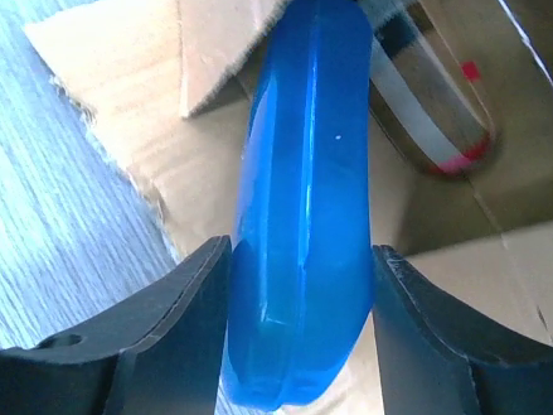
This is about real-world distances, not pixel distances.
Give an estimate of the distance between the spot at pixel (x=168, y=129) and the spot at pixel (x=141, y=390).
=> 180 millimeters
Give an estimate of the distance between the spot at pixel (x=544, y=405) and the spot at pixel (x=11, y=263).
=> 200 millimeters
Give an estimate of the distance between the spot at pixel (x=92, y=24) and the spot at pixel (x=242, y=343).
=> 175 millimeters
